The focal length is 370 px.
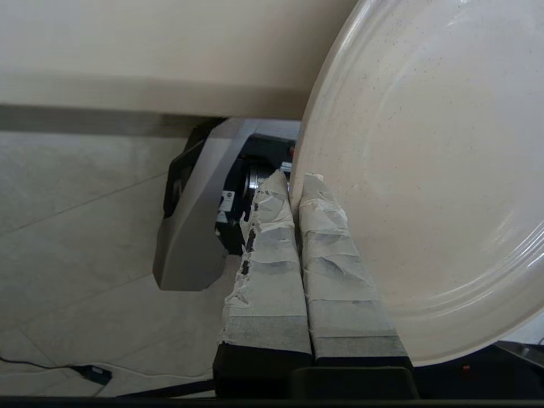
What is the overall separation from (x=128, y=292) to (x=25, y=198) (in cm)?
47.0

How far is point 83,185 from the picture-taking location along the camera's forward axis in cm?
108.1

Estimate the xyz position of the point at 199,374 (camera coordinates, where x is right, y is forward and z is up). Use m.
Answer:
(-0.326, 1.645, -0.772)

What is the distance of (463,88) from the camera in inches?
5.33

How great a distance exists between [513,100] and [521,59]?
0.016 meters

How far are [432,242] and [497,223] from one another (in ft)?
0.116

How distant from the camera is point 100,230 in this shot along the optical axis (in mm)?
1167

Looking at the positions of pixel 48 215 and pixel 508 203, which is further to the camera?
pixel 48 215

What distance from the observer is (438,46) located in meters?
0.123

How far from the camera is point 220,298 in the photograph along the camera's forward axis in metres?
1.450

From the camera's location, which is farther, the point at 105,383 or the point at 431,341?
the point at 105,383

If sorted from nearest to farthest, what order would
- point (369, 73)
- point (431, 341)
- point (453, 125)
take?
point (369, 73), point (453, 125), point (431, 341)

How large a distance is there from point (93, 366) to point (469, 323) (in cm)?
162.5

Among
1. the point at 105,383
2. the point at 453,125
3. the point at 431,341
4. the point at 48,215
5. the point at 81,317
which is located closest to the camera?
the point at 453,125

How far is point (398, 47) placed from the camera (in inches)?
4.61

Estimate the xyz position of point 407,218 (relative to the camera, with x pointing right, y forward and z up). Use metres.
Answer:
(0.056, 0.155, -0.006)

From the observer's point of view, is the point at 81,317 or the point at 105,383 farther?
the point at 105,383

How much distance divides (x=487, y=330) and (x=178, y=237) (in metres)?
0.859

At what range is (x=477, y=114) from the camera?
0.471 feet

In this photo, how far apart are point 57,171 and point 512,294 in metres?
1.140

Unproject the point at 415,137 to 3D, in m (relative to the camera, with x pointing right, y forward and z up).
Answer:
(0.053, 0.140, 0.025)

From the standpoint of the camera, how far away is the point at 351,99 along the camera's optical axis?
0.390ft

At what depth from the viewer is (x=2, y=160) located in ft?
3.235
